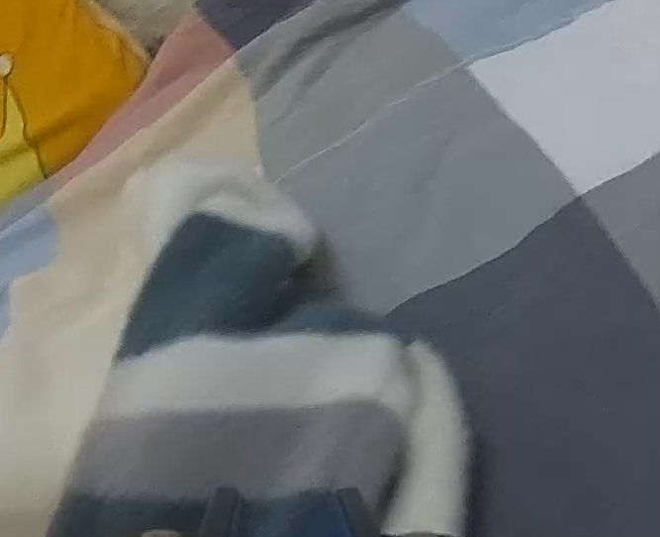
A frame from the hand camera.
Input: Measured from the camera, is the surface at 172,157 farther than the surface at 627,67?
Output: yes
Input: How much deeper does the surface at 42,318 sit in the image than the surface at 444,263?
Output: 258 mm
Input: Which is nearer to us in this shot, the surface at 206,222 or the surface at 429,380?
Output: the surface at 429,380
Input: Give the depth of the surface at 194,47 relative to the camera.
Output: 777 mm
